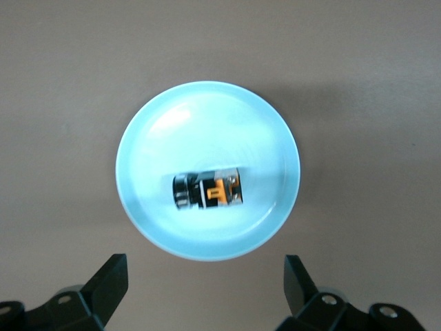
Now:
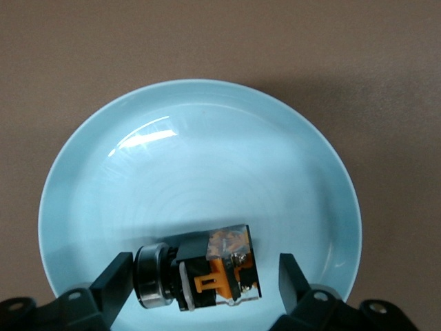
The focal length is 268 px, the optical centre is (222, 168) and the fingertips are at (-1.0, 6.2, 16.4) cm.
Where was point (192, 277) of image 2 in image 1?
[206, 189]
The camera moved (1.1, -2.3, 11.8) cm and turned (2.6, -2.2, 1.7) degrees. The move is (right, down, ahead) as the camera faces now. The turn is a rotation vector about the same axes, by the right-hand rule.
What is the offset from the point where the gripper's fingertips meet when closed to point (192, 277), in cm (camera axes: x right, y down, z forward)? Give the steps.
In image 1: (206, 189)
Lens distortion: small
Corrected for the turn = (206, 189) rotated by (-2.6, 2.2, -1.7) degrees = (217, 202)
Shift in y = 202 - 277 = -75 px
Pixels from centre = 202 - 168 = 34 px
Depth = (focal length * move down - pixels from centre * move ahead) / shift = (268 * (-2.3) - 34 * 11.8) / (-75) = (-616.4 - 401.2) / (-75) = -1017.6 / (-75) = 13.6 cm
Right of the camera = (x - centre x) * depth / focal length = (192 - 222) * 13.6 / 268 = -1.5 cm
Down from the camera = (y - centre y) * depth / focal length = (277 - 168) * 13.6 / 268 = 5.5 cm
Offset = (right, down, depth) - fingertips = (-1.5, 5.5, 13.6) - (-1.0, 6.2, 16.4) = (-0.5, -0.7, -2.8) cm
If I closed now, would that point be between the fingertips? maybe
